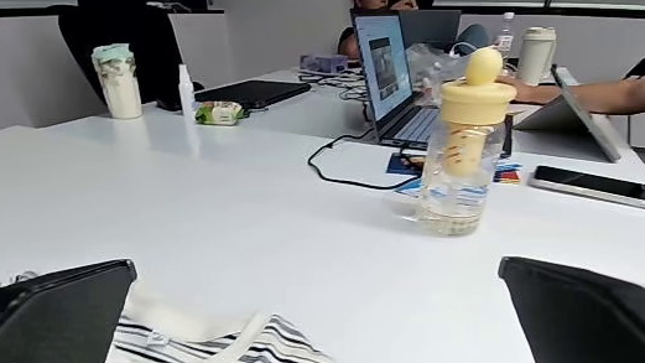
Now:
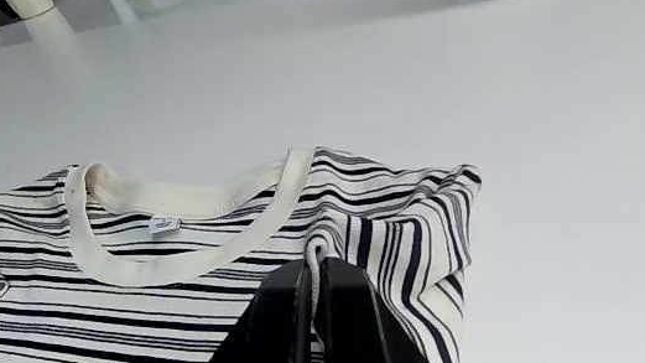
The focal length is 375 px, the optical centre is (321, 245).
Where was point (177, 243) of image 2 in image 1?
[161, 354]
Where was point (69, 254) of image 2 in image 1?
hidden
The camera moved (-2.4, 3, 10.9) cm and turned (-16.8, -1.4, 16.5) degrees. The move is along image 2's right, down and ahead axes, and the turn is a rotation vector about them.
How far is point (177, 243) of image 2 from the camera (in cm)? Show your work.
Match in image 1: (161, 354)
Lens distortion: small
Without the rotation = (161, 354) rotated by (16.8, 1.4, -16.5) degrees = (200, 279)
Shift in y = 279 − 243 = 36 px
Pixels from centre = 279 − 245 = 34 px
Depth = (focal length × move down − pixels from centre × move ahead) / shift = (375 × 3 − 34 × 10.9) / 36 = (1125 − 370.6) / 36 = 754.4 / 36 = 21.0 cm
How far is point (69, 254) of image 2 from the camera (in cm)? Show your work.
Match in image 1: hidden, so can't triangulate
Estimated depth ≈ 21.4 cm
